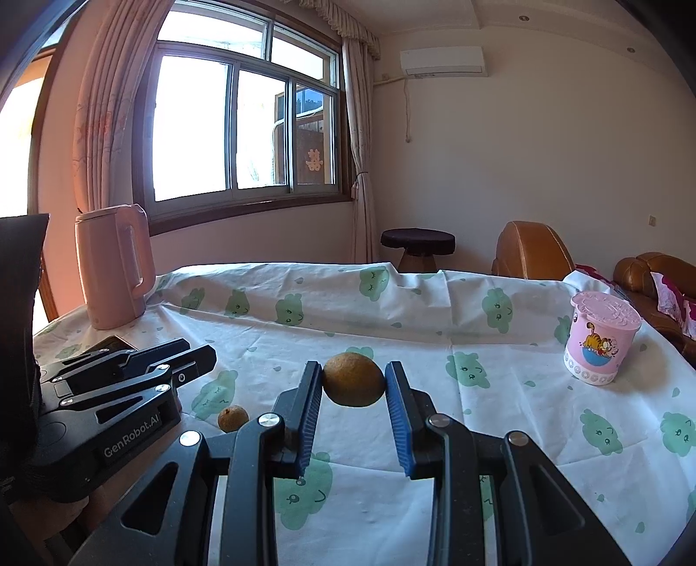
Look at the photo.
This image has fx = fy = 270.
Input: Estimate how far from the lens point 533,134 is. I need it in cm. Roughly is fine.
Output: That's 152 cm.
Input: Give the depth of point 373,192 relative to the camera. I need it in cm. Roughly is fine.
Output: About 243 cm from the camera.
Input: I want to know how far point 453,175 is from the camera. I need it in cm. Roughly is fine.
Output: Depth: 204 cm.
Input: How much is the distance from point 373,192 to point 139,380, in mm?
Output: Around 2587 mm.
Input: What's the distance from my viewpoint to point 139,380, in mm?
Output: 96 mm.
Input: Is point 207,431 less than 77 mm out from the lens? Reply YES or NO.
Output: NO
